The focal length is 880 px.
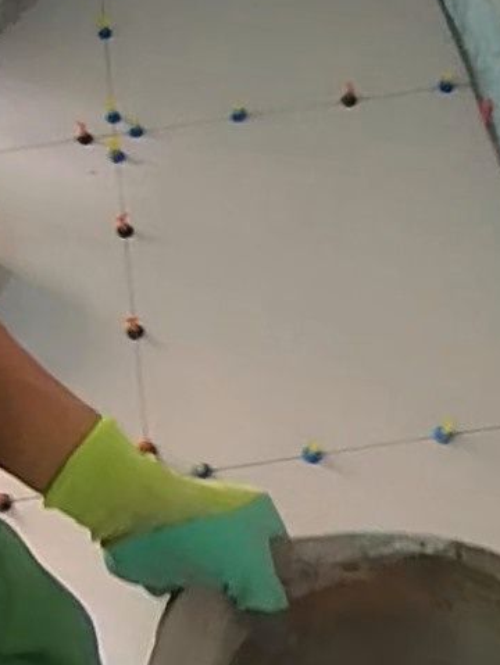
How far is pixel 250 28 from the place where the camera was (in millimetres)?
1763

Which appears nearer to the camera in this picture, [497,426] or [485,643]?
[485,643]

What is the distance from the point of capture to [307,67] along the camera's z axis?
1.758m

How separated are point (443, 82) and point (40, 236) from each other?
83.6 centimetres

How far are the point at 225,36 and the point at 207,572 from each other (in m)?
1.480

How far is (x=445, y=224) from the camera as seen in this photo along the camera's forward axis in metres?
1.646

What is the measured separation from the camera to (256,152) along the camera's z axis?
1.716 metres

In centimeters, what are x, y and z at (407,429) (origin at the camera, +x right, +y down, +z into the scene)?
(25.8, 16.0, 143.9)

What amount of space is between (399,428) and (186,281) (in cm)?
46.9

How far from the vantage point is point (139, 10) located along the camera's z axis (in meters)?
1.771

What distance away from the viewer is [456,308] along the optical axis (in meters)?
1.583

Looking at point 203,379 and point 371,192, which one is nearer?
point 203,379

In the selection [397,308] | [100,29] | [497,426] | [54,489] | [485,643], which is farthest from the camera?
[100,29]

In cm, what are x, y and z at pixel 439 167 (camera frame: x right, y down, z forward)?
(36.0, -31.5, 168.6)

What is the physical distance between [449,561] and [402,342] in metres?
1.074

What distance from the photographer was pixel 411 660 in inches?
22.09

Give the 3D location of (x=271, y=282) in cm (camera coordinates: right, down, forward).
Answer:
(3.9, -9.2, 162.0)

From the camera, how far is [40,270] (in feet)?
5.131

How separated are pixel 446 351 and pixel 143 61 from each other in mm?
824

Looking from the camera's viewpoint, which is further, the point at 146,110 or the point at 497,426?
the point at 146,110

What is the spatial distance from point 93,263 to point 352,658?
1.128m

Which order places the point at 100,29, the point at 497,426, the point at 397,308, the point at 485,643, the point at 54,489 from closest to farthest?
the point at 54,489 < the point at 485,643 < the point at 497,426 < the point at 397,308 < the point at 100,29

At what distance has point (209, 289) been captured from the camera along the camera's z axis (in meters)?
1.602
